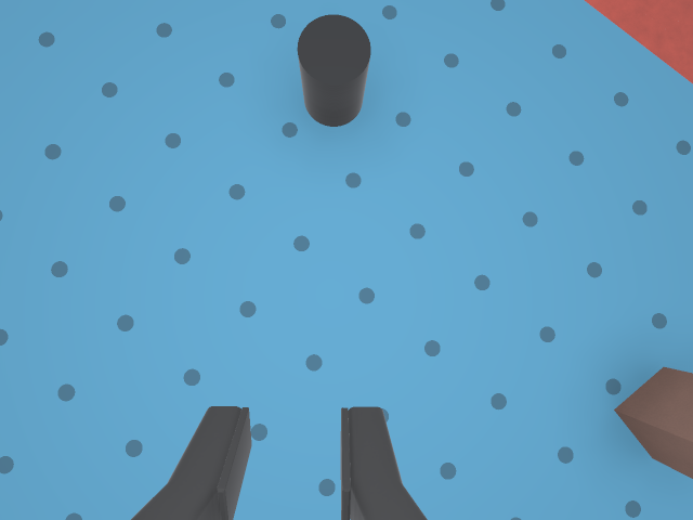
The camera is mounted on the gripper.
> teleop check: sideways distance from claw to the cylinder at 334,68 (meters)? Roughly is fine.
0.01 m right or so.
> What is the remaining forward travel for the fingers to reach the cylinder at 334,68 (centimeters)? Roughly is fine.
It's 11 cm.
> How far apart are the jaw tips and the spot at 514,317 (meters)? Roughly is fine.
0.15 m away.
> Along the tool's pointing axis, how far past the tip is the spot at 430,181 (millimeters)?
130 mm ahead.
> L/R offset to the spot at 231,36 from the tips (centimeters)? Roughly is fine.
5 cm left or so.
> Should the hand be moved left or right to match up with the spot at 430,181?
Right!
